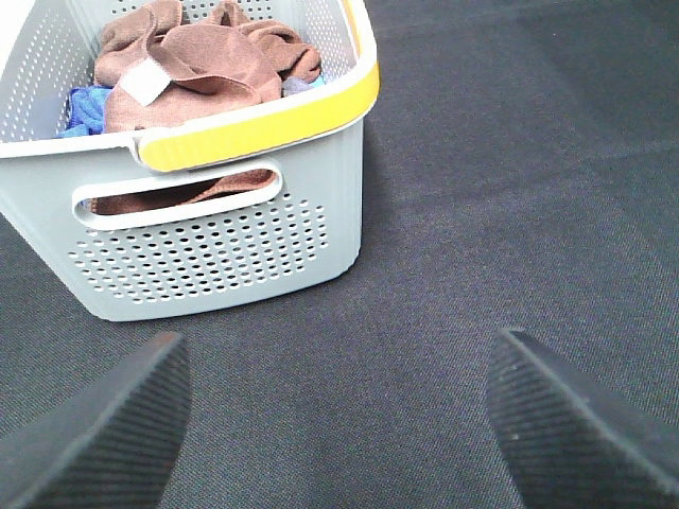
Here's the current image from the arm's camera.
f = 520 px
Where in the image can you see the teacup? The camera can't see the teacup from here.
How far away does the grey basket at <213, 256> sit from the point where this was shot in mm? 367 millimetres
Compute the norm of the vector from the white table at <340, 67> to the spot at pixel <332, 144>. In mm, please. I can't find the white table in this picture.
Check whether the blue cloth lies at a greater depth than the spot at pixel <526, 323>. yep
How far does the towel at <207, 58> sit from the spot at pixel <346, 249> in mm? 268 millimetres
